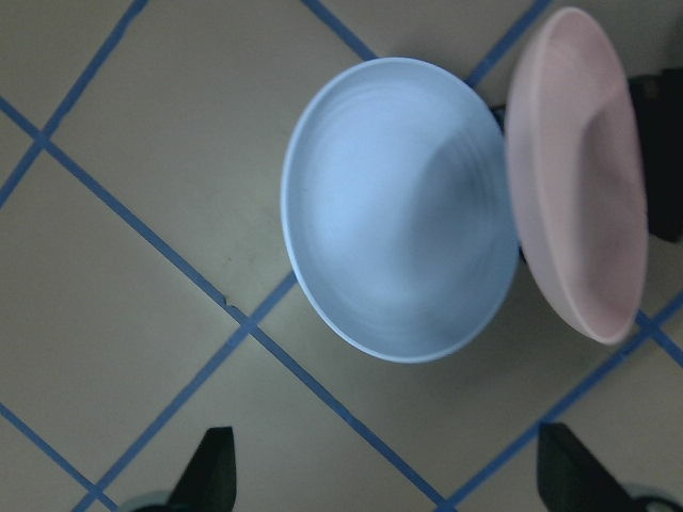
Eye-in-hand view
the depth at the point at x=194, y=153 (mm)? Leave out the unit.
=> 408
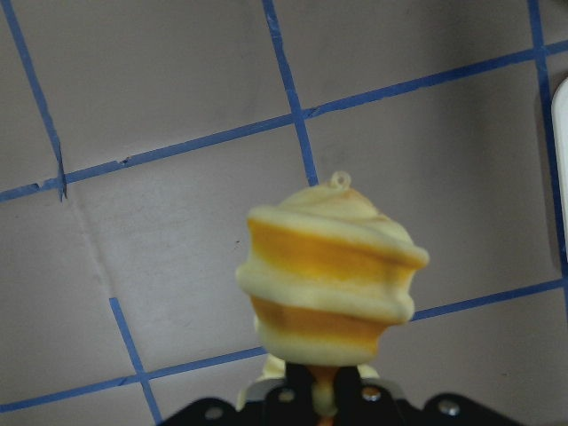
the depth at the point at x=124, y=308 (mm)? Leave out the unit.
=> 458
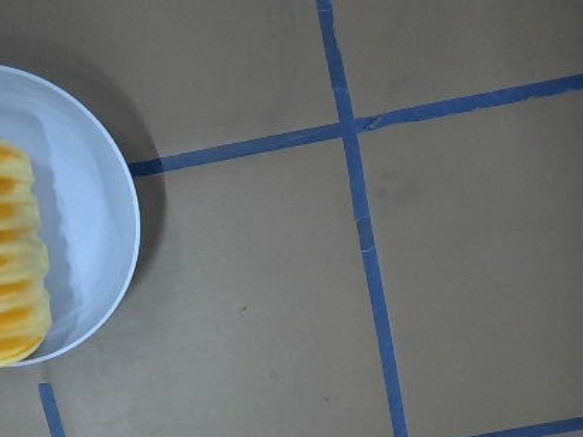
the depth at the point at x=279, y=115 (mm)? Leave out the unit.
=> 441
